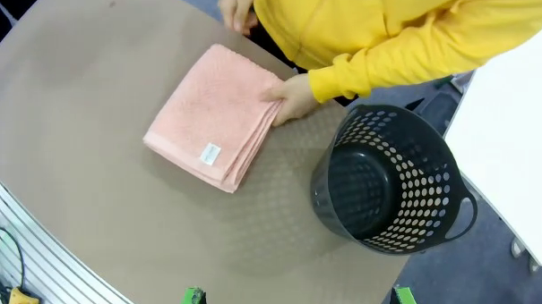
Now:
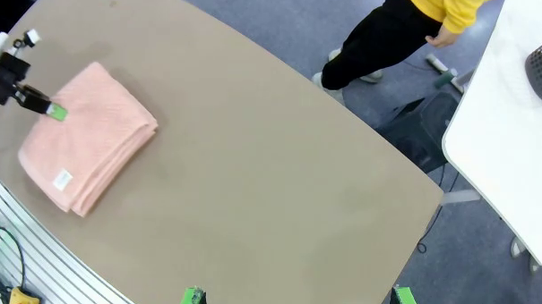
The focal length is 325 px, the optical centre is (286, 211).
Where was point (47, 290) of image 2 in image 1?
[47, 290]
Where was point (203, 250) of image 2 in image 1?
[203, 251]
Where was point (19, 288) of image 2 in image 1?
[18, 288]
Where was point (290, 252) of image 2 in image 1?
[290, 253]
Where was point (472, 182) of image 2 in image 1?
[472, 183]
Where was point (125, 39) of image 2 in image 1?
[125, 40]
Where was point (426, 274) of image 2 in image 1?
[426, 274]
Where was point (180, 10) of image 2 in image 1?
[179, 10]
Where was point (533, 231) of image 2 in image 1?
[532, 231]
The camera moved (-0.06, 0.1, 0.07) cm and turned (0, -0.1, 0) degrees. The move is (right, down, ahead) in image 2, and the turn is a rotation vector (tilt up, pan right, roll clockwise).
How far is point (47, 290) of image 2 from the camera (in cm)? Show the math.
Match in image 1: (47, 290)
Lens distortion: too large to triangulate
Depth by eye ≈ 67.8 cm
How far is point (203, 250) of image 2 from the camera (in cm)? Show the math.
Match in image 1: (203, 251)
Lens distortion: small
Without the rotation = (203, 251) rotated by (0, 0.1, 0) degrees = (204, 251)
Parallax in x = 204 − 203 = 1 px, too small to triangulate
Depth by eye ≈ 62.1 cm
